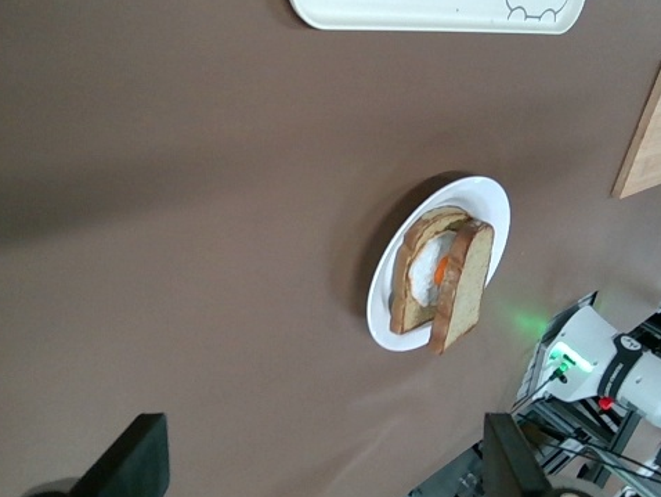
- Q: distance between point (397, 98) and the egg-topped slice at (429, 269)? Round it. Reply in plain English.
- Somewhere around 19 centimetres.
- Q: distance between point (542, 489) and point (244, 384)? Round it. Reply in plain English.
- Somewhere around 45 centimetres.
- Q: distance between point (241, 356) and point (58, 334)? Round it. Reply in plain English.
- Somewhere around 17 centimetres.
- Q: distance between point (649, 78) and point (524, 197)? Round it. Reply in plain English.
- Somewhere around 30 centimetres.
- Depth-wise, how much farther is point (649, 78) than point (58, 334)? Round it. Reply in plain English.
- Looks like 38 centimetres.
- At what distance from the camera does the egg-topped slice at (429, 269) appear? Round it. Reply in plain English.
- It's roughly 57 centimetres from the lens.
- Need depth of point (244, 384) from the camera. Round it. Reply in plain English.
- Maybe 53 centimetres.
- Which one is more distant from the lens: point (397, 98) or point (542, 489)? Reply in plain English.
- Probably point (397, 98).
